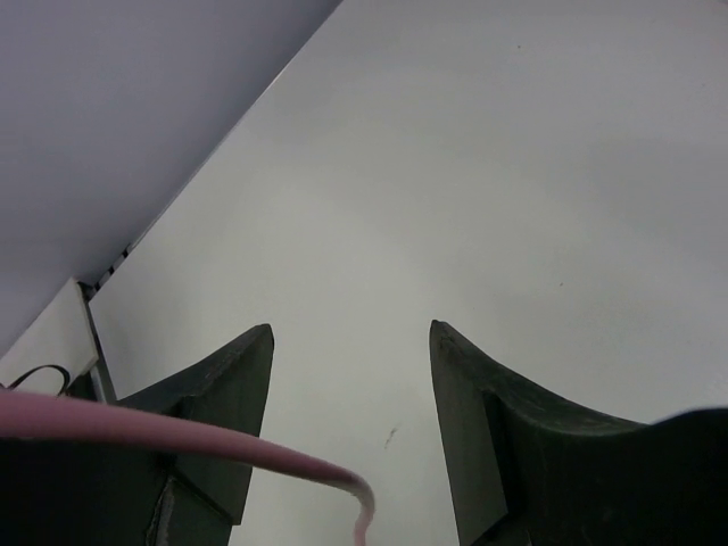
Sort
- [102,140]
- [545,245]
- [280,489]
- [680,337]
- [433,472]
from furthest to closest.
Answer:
[102,140] > [280,489] > [545,245] > [433,472] > [680,337]

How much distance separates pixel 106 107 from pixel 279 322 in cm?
38.3

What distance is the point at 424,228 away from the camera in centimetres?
33.2

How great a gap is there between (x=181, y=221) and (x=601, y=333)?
0.460 m

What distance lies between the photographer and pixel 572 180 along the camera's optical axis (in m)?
0.286

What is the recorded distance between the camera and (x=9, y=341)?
61.2 centimetres

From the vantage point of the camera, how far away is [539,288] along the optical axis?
0.266 meters

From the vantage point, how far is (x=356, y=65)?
47.9 cm

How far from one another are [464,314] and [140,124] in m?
0.499

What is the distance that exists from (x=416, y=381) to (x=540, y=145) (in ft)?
0.600

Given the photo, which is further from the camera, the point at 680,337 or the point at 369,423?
the point at 369,423

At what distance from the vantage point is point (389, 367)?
29.6cm

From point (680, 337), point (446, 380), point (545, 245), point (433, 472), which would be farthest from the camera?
point (545, 245)

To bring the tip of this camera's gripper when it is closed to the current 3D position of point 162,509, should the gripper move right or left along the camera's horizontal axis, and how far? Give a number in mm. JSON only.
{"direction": "left", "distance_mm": 27}

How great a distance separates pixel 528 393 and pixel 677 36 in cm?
32.2

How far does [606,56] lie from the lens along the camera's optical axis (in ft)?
1.029

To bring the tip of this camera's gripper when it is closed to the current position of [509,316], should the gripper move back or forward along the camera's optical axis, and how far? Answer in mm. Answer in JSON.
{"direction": "forward", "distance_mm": 119}

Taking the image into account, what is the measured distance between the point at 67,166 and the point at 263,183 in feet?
0.894

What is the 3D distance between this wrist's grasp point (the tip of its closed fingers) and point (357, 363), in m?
0.167

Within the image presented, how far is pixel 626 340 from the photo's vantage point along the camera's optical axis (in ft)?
0.755

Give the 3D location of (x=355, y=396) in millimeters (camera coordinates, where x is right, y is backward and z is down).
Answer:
(-7, -301, 80)

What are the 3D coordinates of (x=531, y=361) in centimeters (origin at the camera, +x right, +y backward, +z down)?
(9.2, -25.0, 4.7)

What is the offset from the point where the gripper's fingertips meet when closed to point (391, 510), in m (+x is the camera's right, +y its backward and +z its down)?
(0.020, -0.106, 0.114)

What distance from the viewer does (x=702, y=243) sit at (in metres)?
0.231

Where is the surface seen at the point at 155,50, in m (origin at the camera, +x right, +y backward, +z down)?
(-0.255, -0.537, -0.273)
